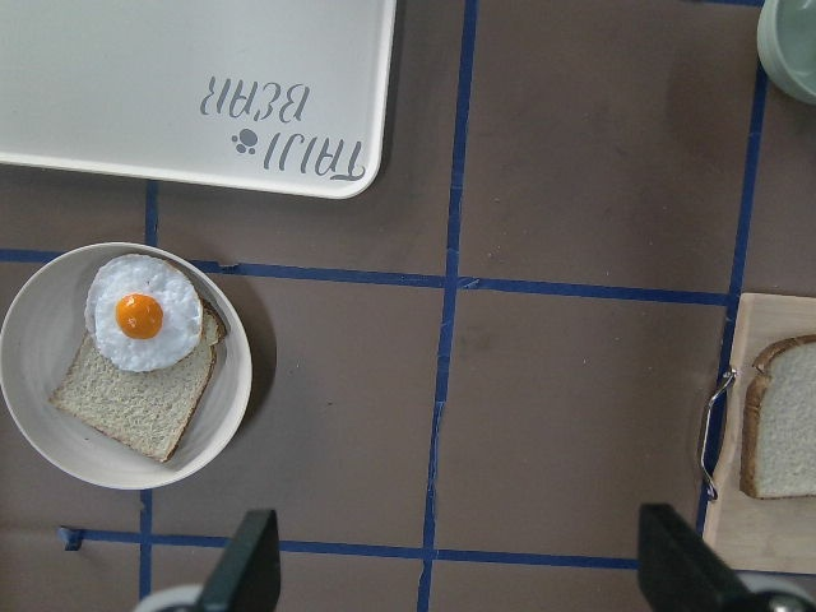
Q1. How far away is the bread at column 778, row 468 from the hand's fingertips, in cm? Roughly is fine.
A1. 44 centimeters.

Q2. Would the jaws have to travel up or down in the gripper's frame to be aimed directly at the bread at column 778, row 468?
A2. Down.

